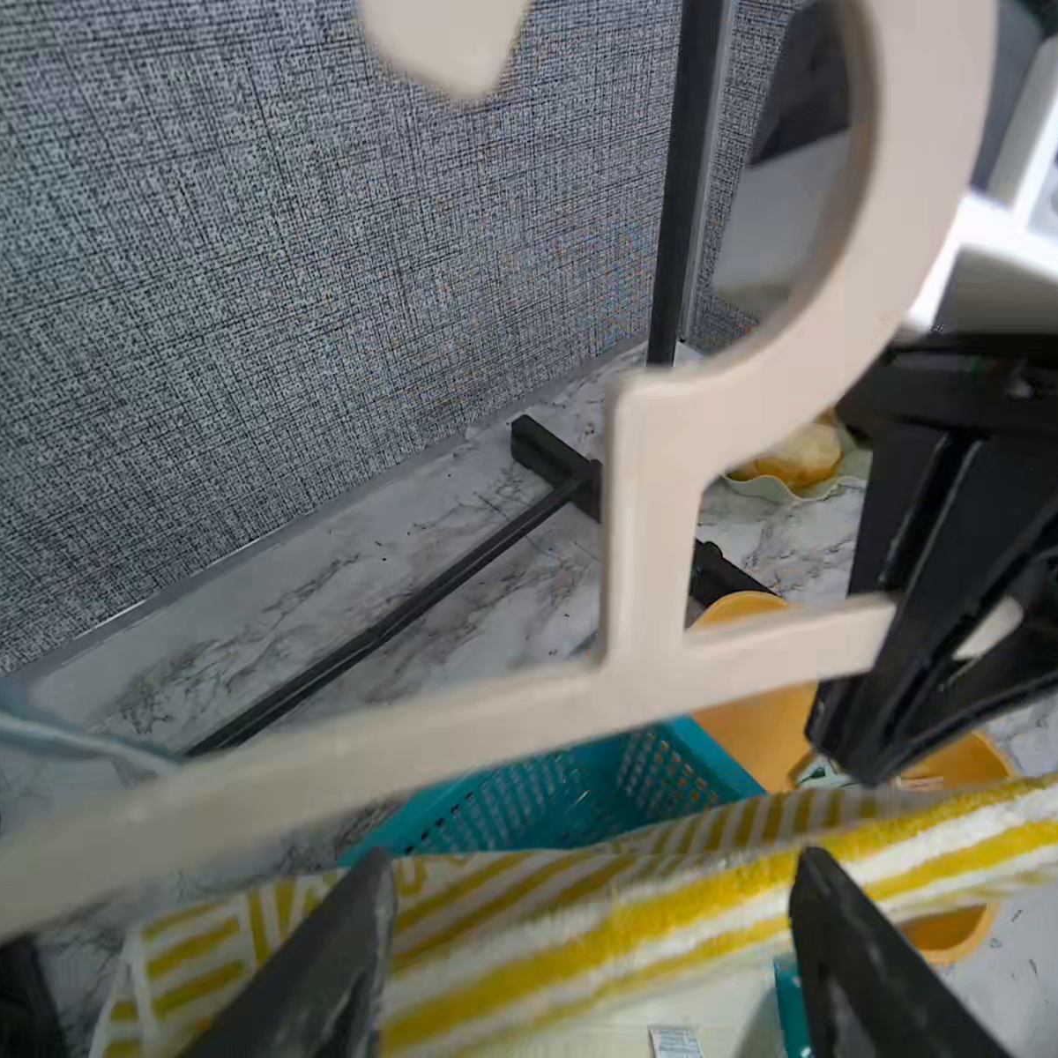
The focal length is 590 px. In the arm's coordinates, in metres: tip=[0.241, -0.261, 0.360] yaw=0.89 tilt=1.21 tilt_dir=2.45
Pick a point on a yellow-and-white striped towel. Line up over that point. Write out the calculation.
Yellow-and-white striped towel: pixel (629, 920)
Going straight down, the gripper lands at: (573, 958)
Error right in the image ≈ 0.014 m
Error up in the image ≈ 0.008 m
Image right, in the arm's axes = (cos(yaw), sin(yaw)) = (cos(0.89), sin(0.89)) = (0.629, 0.777)
Image up, in the arm's axes = (-sin(yaw), cos(yaw)) = (-0.777, 0.629)
Move = error right · image right + error up · image up = 0.014 · (0.629, 0.777) + 0.008 · (-0.777, 0.629) = (0.003, 0.016) m
New position = tip + move = (0.241, -0.261) + (0.003, 0.016) = (0.244, -0.245) m
Length of the move = √(0.003² + 0.016²) = 0.016 m
Already lined up (within 0.02 m)? 0.016 < 0.02, so yes
